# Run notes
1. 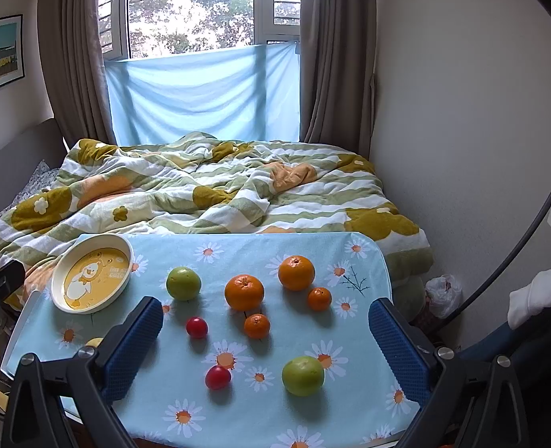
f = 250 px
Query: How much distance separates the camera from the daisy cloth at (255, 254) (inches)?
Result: 17.9 inches
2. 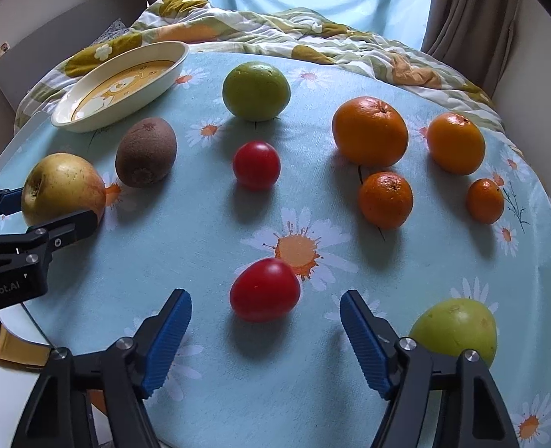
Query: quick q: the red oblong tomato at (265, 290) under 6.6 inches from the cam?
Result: yes
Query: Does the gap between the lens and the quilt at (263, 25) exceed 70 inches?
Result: no
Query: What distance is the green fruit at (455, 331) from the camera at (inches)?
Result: 3.2 inches
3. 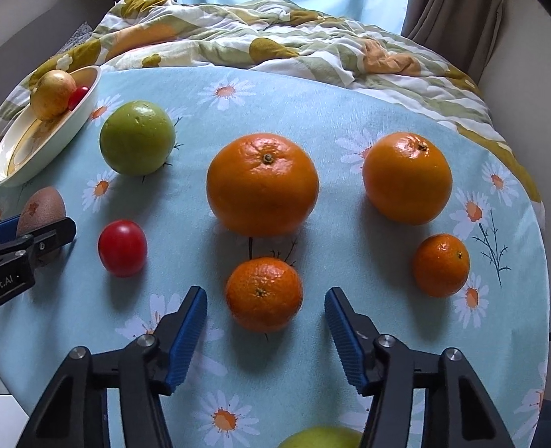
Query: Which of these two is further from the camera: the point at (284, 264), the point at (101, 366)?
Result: the point at (284, 264)
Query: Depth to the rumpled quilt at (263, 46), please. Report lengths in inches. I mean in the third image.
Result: 20.4 inches
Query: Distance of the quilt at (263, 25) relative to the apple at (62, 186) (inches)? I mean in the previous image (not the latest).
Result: 37.3 inches
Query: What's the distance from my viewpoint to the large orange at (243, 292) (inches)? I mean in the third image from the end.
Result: 13.2 inches
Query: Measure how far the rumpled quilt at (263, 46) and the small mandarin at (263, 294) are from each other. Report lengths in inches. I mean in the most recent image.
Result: 25.5 inches
